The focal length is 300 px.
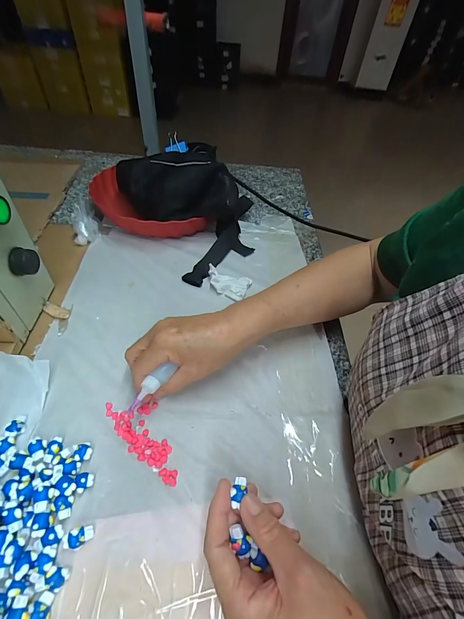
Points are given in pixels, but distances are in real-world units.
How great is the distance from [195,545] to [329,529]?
0.380ft

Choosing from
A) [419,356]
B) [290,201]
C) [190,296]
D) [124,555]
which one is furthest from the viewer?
[290,201]

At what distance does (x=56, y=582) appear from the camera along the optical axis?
22.3 centimetres

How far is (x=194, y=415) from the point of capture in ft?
1.052

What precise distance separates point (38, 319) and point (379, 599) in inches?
17.85

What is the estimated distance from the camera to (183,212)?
52.5cm

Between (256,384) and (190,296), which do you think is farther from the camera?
(190,296)

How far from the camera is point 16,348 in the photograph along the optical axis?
1.149 feet

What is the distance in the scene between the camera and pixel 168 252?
49.9cm

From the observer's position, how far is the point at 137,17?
0.543 metres

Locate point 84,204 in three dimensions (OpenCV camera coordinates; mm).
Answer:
(-259, -184, 525)

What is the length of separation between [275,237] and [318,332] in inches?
9.03

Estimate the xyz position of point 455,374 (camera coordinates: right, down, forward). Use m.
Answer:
(0.131, 0.038, 0.175)

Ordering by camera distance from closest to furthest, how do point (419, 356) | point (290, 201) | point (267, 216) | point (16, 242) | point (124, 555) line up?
point (419, 356) < point (124, 555) < point (16, 242) < point (267, 216) < point (290, 201)

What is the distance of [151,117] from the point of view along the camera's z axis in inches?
26.38

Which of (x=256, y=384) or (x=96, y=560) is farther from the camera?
(x=256, y=384)

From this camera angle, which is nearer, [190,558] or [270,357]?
[190,558]

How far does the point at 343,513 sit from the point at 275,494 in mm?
62

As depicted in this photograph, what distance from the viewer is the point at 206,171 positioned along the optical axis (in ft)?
1.694

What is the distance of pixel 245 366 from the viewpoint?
36.2cm

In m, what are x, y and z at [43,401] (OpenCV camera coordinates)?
(-0.199, 0.097, 0.315)

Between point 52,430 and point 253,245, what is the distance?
39.3 centimetres

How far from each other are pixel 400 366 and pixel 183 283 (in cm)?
31.0
